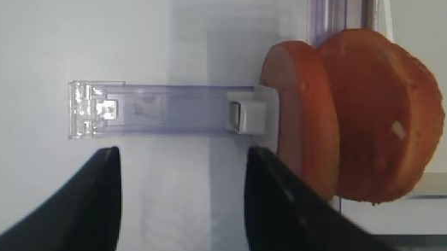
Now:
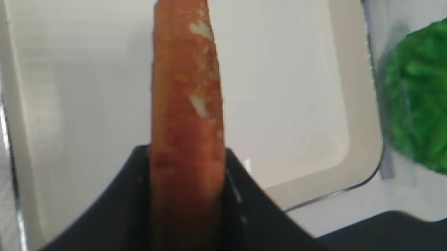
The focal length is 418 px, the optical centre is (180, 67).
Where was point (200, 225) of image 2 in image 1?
moved
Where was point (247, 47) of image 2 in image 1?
out of view
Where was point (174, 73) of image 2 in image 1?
moved
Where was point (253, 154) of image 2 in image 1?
out of view
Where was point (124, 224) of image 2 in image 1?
on the gripper
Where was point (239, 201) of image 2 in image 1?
on the gripper
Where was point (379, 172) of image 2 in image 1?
out of view
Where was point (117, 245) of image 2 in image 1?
on the gripper
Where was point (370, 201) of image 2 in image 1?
out of view
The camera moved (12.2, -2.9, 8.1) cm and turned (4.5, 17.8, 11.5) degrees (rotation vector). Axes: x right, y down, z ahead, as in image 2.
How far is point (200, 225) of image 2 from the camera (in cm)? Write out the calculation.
Same point in image 1: it moved, so can't triangulate
Depth by eye ~ 8.9 cm
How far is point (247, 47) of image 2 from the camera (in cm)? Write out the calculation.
Same point in image 1: out of view, so can't triangulate
Depth by eye ~ 29.7 cm
